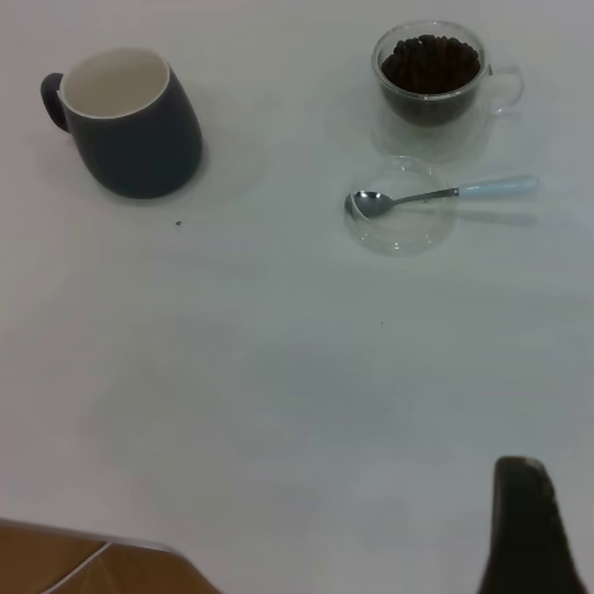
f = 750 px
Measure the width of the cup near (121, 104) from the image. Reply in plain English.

Somewhere near 0.089 m.

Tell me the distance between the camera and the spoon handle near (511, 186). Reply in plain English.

It's 0.602 m away.

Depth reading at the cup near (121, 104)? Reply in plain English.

That's 0.549 m.

